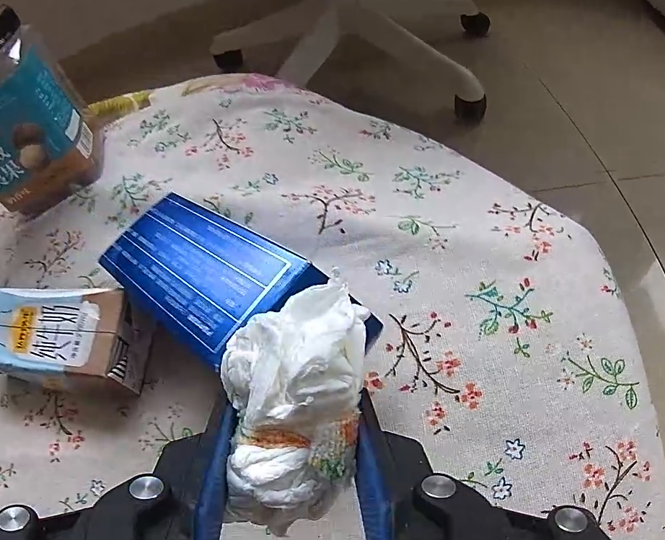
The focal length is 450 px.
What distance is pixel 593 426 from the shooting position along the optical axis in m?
0.166

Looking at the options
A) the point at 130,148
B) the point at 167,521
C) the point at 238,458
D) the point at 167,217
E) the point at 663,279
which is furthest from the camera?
the point at 663,279

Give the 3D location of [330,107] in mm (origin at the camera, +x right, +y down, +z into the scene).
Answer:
(0, -131, 344)

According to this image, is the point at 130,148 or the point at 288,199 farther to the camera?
the point at 130,148

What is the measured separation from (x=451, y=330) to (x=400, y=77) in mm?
679

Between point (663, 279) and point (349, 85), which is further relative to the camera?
point (349, 85)

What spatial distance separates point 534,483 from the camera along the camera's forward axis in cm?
15.8

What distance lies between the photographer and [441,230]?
23.4cm

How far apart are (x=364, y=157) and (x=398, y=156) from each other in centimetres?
2.7

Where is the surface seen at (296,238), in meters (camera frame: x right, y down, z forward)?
(-0.020, -0.017, 0.246)

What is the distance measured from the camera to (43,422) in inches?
8.19

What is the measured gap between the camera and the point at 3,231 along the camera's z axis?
0.997 feet

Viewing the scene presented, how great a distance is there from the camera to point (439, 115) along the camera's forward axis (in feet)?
2.254

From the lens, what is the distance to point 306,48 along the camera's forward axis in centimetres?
66.8

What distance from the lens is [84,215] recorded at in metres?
0.291

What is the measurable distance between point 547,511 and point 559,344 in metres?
0.077

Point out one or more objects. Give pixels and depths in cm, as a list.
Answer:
- crumpled white tissue wad (295, 387): 9.3 cm
- light-blue milk carton (64, 340): 19.7 cm
- long blue carton (201, 274): 18.5 cm

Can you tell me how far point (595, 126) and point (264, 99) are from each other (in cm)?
60.0
